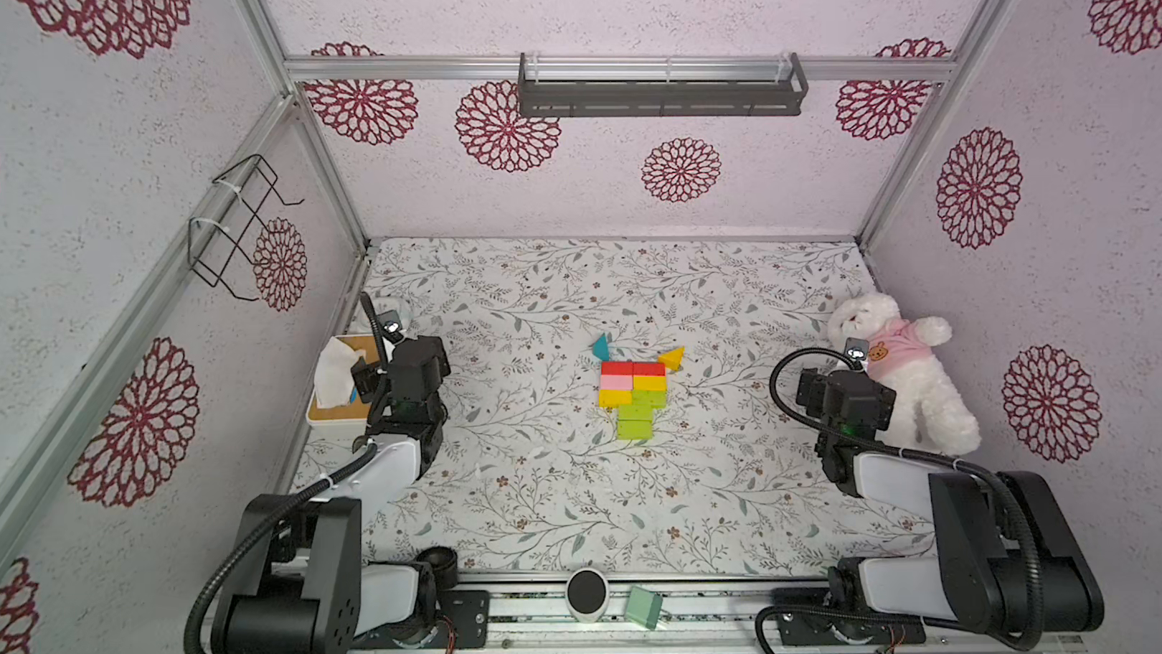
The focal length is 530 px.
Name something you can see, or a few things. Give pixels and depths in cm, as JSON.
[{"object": "green block", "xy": [629, 410], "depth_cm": 95.2}, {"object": "green block", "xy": [629, 428], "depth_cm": 95.0}, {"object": "yellow rectangular block", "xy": [654, 380], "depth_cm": 99.5}, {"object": "pink block", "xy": [617, 380], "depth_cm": 99.1}, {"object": "yellow triangular block", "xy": [673, 359], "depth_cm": 102.1}, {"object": "yellow block", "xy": [607, 398], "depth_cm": 99.0}]
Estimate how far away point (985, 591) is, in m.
0.43
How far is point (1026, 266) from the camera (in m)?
0.83
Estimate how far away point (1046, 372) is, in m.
0.80
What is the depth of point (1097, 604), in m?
0.42
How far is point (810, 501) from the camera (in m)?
0.87
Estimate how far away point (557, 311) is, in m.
1.11
